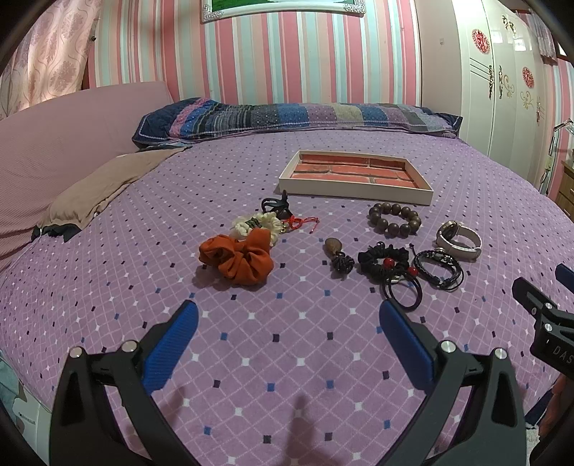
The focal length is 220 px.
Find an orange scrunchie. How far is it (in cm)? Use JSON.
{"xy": [246, 262], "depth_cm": 24.4}
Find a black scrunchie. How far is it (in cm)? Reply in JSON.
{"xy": [367, 259], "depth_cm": 26.3}
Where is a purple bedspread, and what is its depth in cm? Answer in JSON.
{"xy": [287, 372], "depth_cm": 17.3}
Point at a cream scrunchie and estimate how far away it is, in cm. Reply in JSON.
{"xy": [268, 220], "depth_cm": 33.3}
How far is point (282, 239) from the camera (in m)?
0.328
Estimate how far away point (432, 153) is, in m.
0.741
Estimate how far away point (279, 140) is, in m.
0.958
